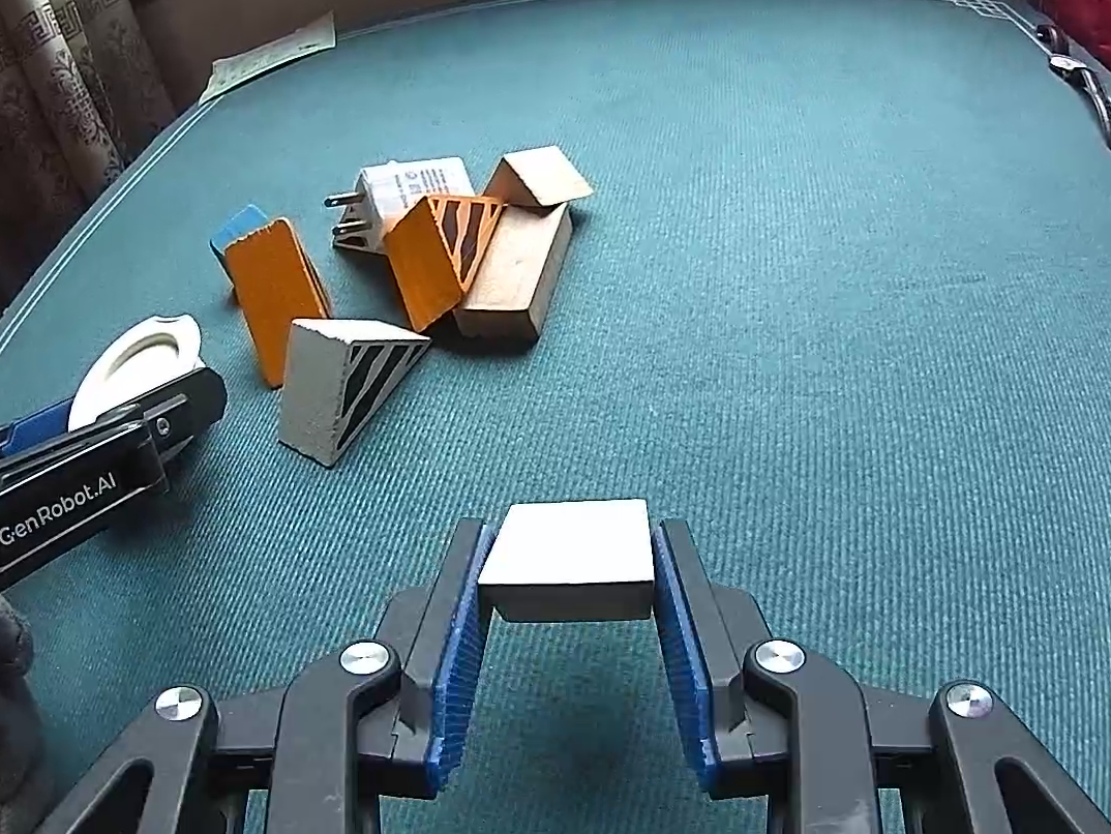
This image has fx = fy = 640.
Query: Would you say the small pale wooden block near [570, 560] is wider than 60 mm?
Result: no
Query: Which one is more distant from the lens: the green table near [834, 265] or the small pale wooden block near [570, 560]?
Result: green table
